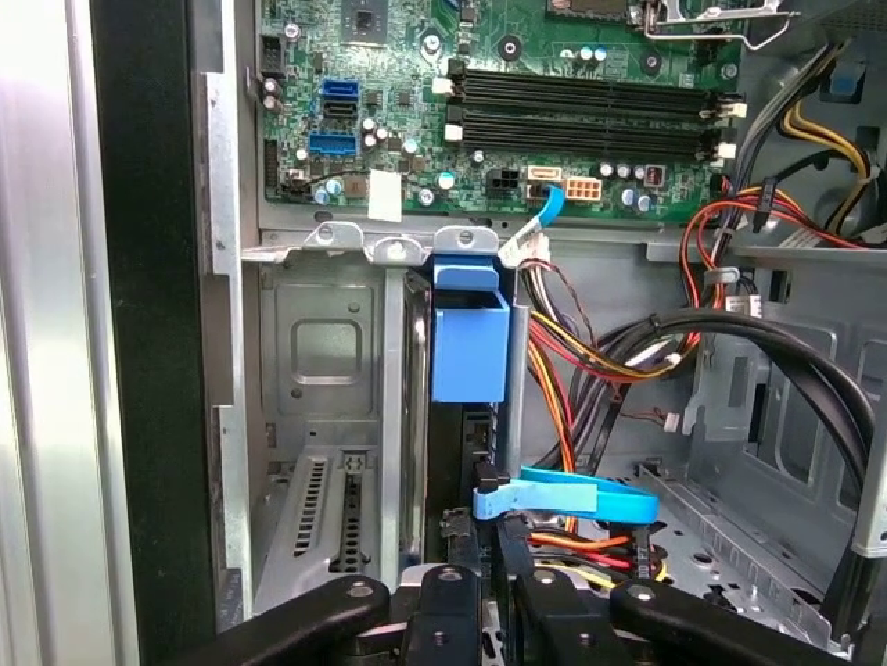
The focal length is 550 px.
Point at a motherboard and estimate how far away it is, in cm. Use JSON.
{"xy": [491, 103], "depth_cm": 27.2}
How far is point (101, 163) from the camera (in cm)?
11.6
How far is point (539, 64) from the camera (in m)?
0.277
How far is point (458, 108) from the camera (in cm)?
25.3
